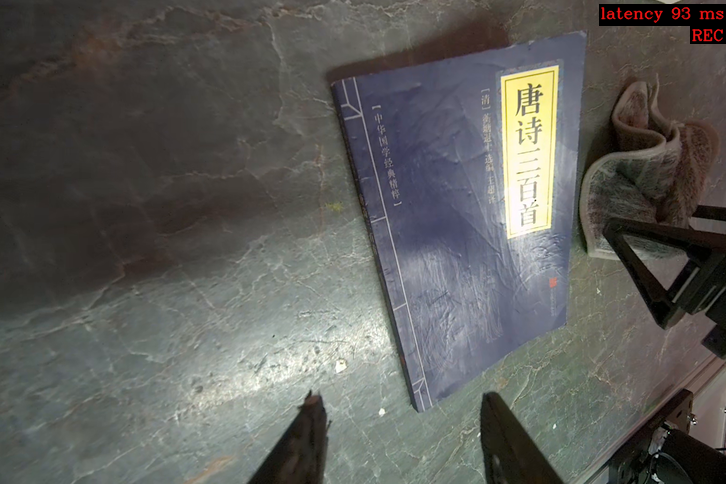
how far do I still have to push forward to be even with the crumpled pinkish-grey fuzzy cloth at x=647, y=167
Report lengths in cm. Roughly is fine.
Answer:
19
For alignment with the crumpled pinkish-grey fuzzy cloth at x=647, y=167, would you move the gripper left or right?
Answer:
right
